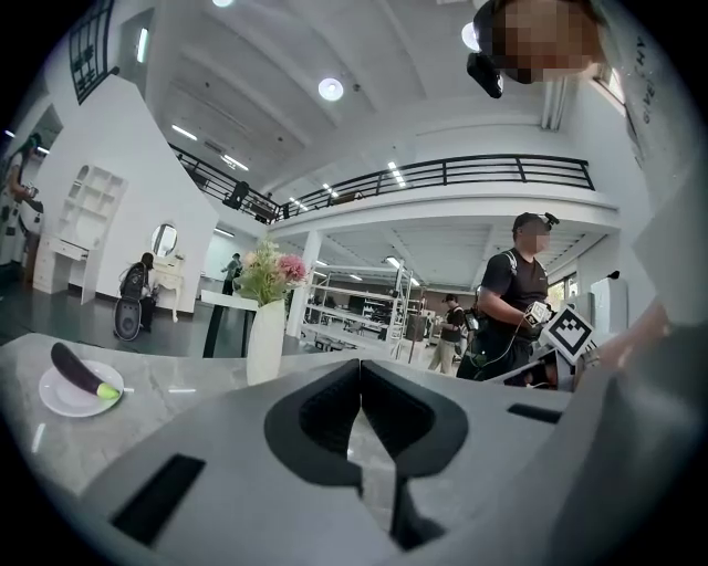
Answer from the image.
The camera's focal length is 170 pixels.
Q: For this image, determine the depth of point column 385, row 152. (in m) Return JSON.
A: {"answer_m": 4.25}
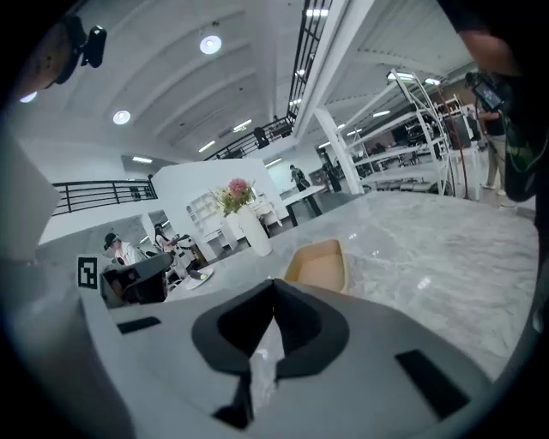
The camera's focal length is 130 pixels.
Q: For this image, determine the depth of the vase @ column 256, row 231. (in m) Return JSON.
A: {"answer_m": 0.45}
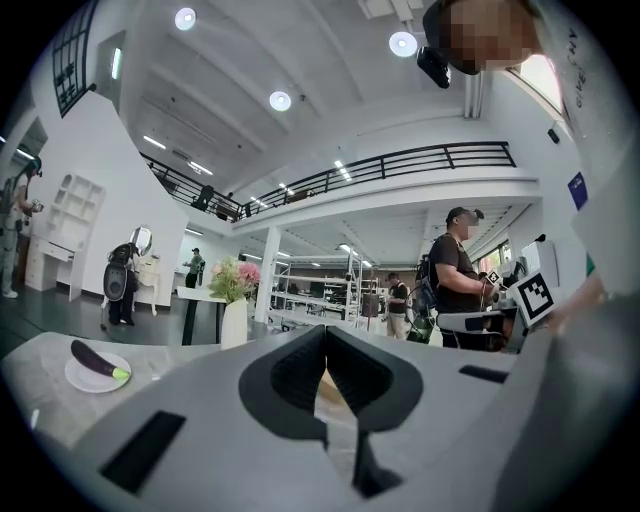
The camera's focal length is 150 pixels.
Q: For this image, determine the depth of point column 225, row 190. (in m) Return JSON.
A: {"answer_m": 6.38}
